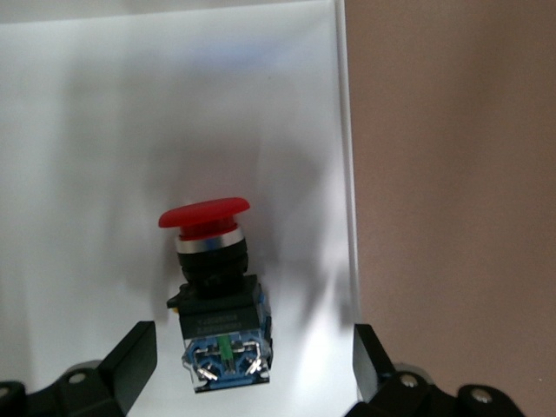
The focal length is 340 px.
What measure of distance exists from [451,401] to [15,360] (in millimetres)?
213

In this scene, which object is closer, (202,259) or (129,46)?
(202,259)

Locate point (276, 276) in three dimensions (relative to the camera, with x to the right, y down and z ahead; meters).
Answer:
(-0.002, 0.035, 0.177)

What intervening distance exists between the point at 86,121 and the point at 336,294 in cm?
15.9

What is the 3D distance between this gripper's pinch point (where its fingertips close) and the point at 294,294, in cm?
2.7

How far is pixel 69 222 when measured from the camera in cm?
17.7

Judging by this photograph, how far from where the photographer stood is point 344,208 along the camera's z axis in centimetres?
17.3

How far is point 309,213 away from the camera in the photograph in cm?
17.4

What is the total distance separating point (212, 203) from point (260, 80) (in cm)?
6.7

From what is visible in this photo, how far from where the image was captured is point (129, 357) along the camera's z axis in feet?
0.409

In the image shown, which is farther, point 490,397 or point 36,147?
point 36,147

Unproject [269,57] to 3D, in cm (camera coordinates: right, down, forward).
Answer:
(-0.5, -7.7, 16.9)

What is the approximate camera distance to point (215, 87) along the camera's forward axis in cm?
17.1

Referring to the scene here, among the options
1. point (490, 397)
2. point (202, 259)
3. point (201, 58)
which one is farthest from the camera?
point (201, 58)

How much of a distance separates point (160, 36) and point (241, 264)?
12.2cm

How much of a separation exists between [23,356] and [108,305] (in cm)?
5.5

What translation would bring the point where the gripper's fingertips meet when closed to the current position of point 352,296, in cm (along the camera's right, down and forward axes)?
(4.9, -1.4, 1.3)

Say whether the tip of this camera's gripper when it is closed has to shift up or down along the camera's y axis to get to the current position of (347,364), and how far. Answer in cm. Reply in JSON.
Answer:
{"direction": "down", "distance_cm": 2.3}

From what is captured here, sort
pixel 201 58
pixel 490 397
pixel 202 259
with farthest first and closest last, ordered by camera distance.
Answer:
pixel 201 58 > pixel 202 259 > pixel 490 397

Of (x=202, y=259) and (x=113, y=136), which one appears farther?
(x=113, y=136)

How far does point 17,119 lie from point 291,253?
0.159 m

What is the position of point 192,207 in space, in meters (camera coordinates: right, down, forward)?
(-0.041, -0.001, 0.156)

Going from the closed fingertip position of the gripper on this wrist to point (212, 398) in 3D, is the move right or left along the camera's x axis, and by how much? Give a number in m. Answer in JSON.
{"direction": "left", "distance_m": 0.026}

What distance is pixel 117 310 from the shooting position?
0.179m

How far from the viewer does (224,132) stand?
172 mm

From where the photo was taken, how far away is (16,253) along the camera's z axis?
7.03 inches

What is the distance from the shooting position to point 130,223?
17.6cm
